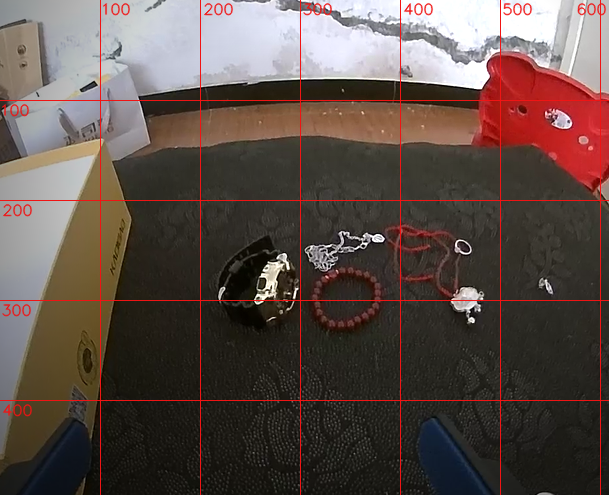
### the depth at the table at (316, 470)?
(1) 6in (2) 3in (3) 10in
3

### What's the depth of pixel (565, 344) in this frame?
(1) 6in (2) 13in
2

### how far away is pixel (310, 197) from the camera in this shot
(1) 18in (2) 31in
1

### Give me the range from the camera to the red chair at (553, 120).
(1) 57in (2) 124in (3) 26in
3

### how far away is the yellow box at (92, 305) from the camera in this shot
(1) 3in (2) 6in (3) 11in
3

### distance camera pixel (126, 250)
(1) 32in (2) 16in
2

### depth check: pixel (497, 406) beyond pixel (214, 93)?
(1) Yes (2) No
2

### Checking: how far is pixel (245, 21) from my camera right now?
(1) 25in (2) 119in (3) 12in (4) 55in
4

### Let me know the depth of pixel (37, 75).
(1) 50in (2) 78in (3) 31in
1

